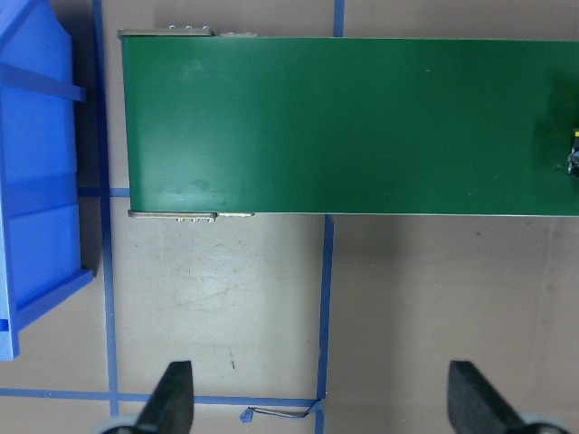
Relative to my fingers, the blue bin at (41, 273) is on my left.
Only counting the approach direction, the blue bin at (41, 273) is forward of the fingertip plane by 21.7 cm.
